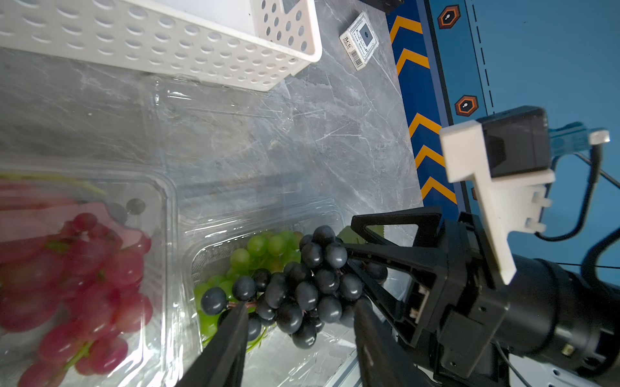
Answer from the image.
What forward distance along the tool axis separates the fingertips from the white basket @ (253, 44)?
5.3 inches
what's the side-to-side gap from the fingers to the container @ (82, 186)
left 6.1 inches
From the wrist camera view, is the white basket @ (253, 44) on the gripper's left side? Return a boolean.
true
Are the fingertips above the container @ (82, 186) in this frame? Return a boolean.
false
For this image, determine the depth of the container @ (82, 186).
6.0 inches
